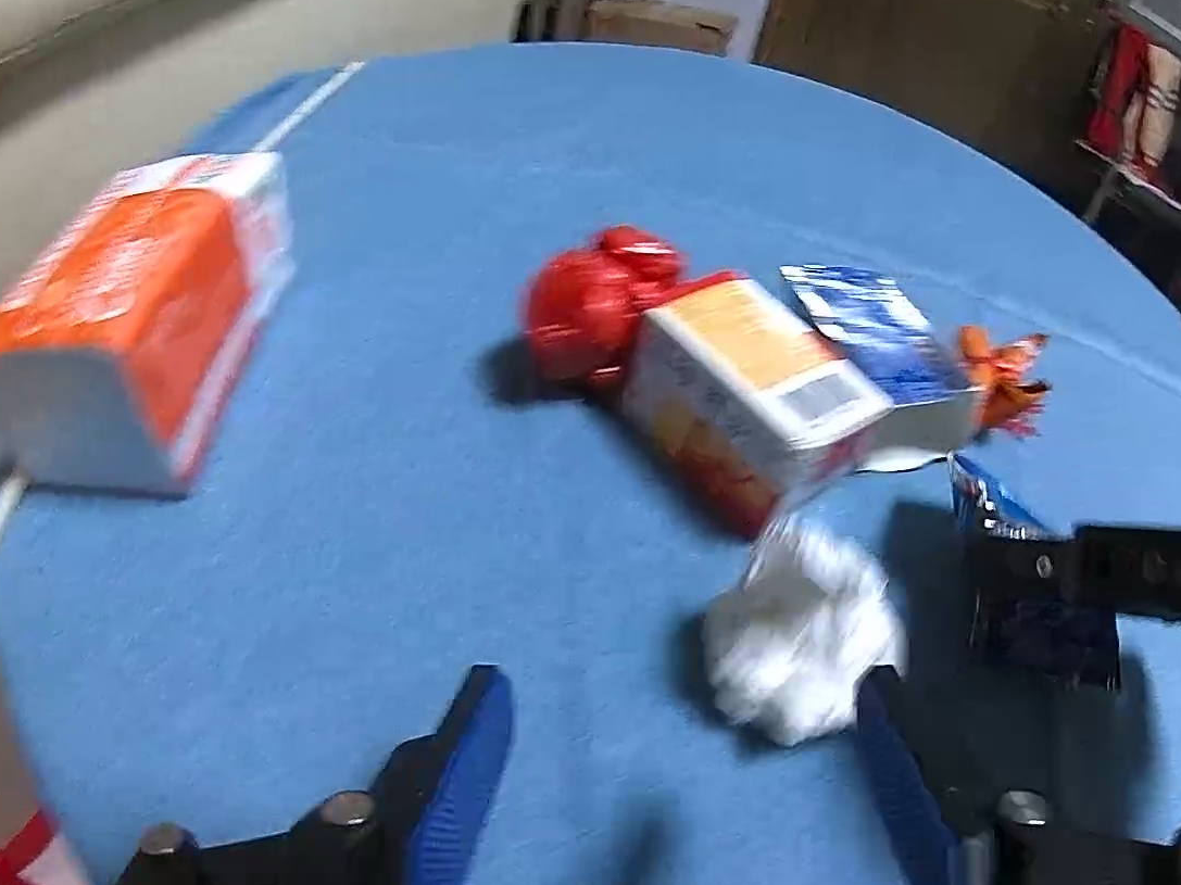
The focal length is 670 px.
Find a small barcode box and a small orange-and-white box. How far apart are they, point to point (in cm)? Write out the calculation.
Small barcode box: pixel (755, 411), depth ≈ 20.3 cm
Small orange-and-white box: pixel (134, 405), depth ≈ 16.4 cm
Offset in the image plane ≈ 20.2 cm
Depth offset = 20.3 - 16.4 = 3.9 cm
Total distance = √(offset in the image plane² + depth offset²) = √(20.2² + 3.9²) = 20.6 cm
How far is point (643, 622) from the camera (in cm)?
20.3
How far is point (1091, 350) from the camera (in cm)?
38.4
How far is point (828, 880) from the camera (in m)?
0.162
